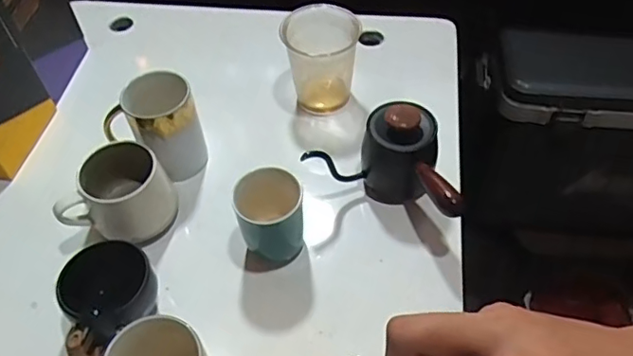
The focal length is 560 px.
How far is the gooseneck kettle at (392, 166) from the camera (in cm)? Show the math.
Opposite edges: (300, 157), (463, 209)
Physical span ≈ 17.7 cm
Span in pixels = √((463 - 300)² + (209 - 157)²) = 171 px
Distance from the camera = focal length × physical span / span in pixels = 560 × 17.7 / 171 = 58.0 cm
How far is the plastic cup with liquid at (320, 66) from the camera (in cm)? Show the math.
Opposite edges: (320, 4), (320, 114)
Physical span ≈ 13.2 cm
Span in pixels = 114 - 4 = 110 px
Distance from the camera = focal length × physical span / span in pixels = 560 × 13.2 / 110 = 67.2 cm
